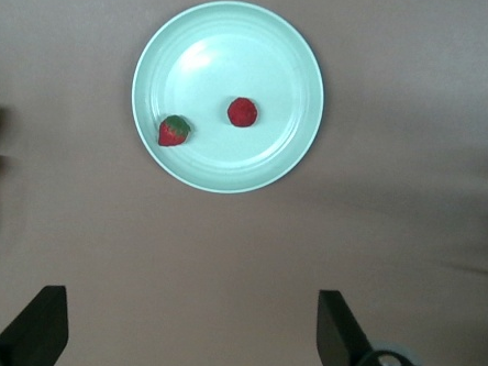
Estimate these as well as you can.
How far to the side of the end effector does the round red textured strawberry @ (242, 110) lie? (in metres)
Around 0.033 m right.
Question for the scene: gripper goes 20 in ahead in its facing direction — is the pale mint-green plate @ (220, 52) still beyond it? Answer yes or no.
No.
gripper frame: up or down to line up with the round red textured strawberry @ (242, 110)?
It's up.
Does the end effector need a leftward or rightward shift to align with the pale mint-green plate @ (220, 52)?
Right, no doubt.
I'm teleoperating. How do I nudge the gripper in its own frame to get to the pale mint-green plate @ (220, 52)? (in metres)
Shift 0.010 m right, 0.143 m up and 0.298 m forward.
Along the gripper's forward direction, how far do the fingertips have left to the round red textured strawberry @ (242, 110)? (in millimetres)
Close to 287 mm.
